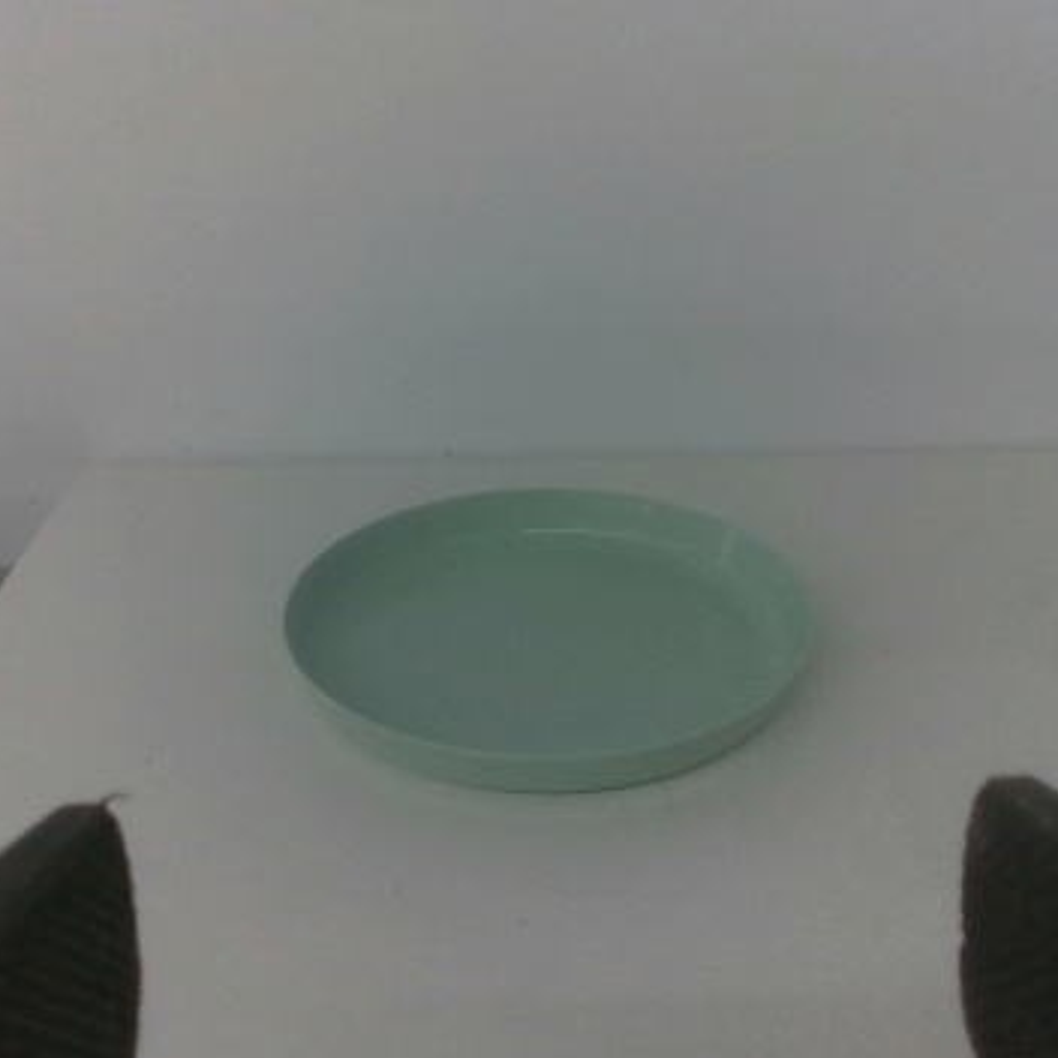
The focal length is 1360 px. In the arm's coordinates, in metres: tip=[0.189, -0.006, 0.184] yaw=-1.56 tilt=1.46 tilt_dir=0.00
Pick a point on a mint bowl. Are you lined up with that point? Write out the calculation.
Mint bowl: pixel (545, 635)
Spot straight below the gripper: below the picture
Gap right in the picture ≈ 0.012 m
Gap up in the picture ≈ 0.319 m
Picture right, in the arm's axes = (cos(yaw), sin(yaw)) = (cos(-1.56), sin(-1.56)) = (0.011, -1.000)
Picture up, in the arm's axes = (-sin(yaw), cos(yaw)) = (1.000, 0.011)
Move = gap right × picture right + gap up × picture up = 0.012 × (0.011, -1.000) + 0.319 × (1.000, 0.011) = (0.319, -0.008) m
New position = tip + move = (0.189, -0.006) + (0.319, -0.008) = (0.508, -0.014) m
Distance to move = √(0.319² + (-0.008)²) = 0.319 m
Lined up (within 0.02 m)? 0.319 ≥ 0.02, so no
